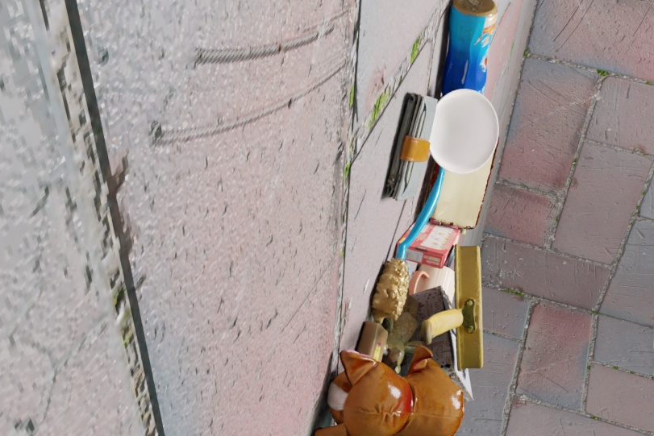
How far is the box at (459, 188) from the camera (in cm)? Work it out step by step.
Endpoints: (495, 151), (475, 227)
True size ≈ 12.9 cm
Apparent size = sqrt((495 - 475)^2 + (227 - 151)^2) = 79 px
Focal length ≈ 740 px
Distance = focal length * true size / apparent size = 740 * 12.9 / 79 = 120.8 cm
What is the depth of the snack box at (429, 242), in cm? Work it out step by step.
Endpoints: (408, 247), (450, 260)
True size ≈ 6.9 cm
Apparent size = sqrt((450 - 408)^2 + (260 - 247)^2) = 44 px
Distance = focal length * true size / apparent size = 740 * 6.9 / 44 = 116.0 cm
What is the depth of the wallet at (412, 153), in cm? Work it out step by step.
Endpoints: (423, 95), (399, 200)
True size ≈ 13.3 cm
Apparent size = sqrt((423 - 399)^2 + (200 - 95)^2) = 108 px
Distance = focal length * true size / apparent size = 740 * 13.3 / 108 = 91.1 cm
